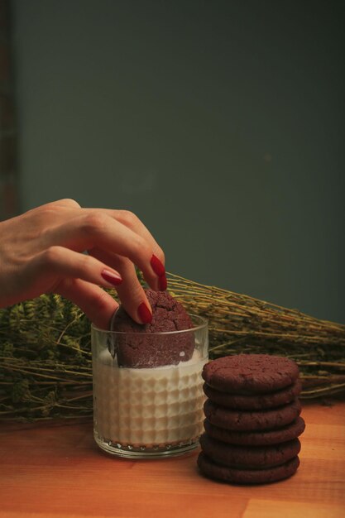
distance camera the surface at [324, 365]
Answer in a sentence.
The estimated depth of the surface at [324, 365] from the camera is 92.1 cm.

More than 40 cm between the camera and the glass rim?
Yes.

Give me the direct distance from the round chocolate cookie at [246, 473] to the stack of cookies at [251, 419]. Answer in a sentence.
Measured point to point, the round chocolate cookie at [246, 473] and the stack of cookies at [251, 419] are 3.7 cm apart.

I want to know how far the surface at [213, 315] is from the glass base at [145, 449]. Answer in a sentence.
In the real scene, the surface at [213, 315] and the glass base at [145, 449] are separated by 15.8 cm, point to point.

